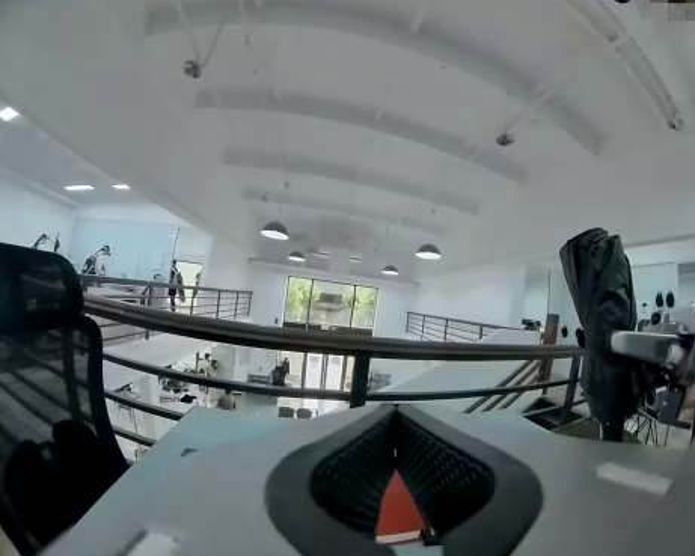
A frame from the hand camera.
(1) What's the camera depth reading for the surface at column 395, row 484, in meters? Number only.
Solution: 0.35
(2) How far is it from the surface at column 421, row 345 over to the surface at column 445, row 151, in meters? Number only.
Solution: 3.47
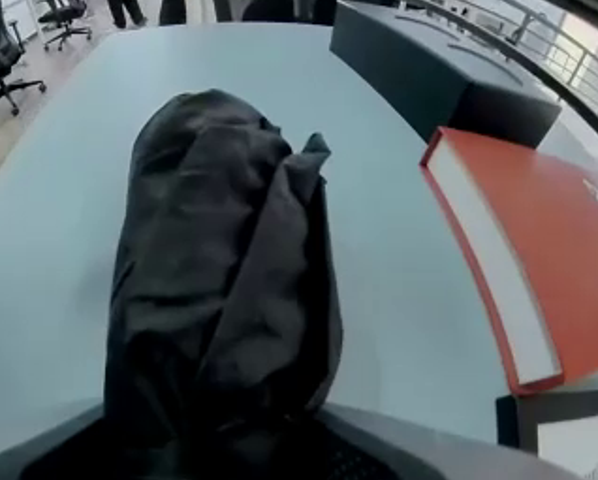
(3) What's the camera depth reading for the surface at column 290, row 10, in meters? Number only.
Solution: 0.62
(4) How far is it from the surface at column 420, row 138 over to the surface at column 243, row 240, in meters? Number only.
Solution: 0.23
